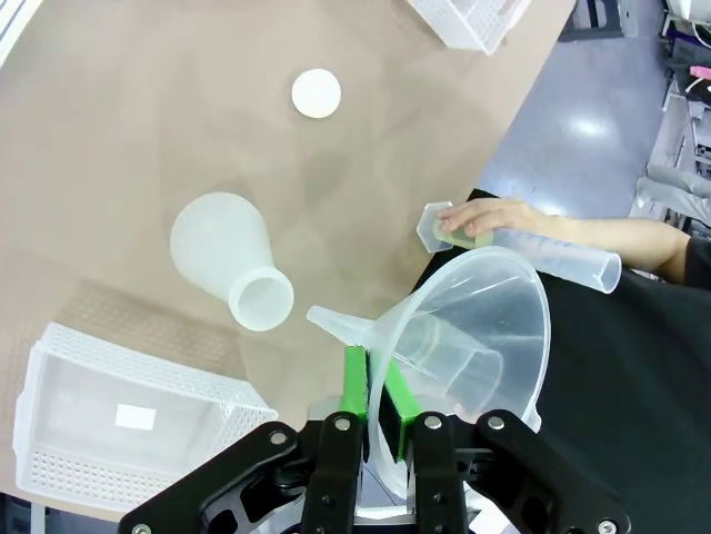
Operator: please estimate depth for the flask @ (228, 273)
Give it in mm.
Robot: About 293 mm from the camera.
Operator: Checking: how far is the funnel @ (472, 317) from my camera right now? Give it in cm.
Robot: That's 18.7 cm.
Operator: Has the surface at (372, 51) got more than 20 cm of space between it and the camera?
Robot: Yep.
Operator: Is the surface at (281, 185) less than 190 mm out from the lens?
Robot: Nope.
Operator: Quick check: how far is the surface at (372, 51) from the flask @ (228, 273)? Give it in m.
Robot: I get 0.316 m.
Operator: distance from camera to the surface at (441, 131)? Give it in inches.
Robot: Roughly 20.4 in from the viewpoint.
